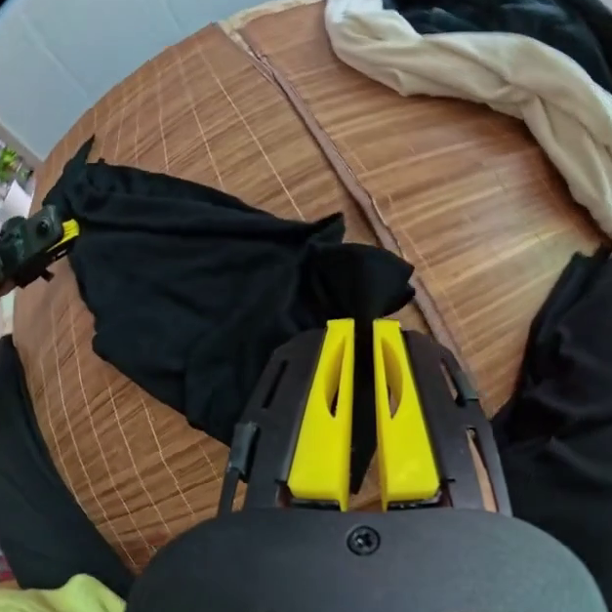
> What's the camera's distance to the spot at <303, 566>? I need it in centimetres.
3.7 centimetres
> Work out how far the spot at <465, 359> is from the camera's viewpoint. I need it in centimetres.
24.1 centimetres
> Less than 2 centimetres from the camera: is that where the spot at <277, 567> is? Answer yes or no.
No
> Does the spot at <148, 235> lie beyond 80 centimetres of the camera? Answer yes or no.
No
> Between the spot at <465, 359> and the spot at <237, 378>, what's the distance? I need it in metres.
0.247 metres
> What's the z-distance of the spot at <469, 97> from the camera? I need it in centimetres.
31.9 centimetres
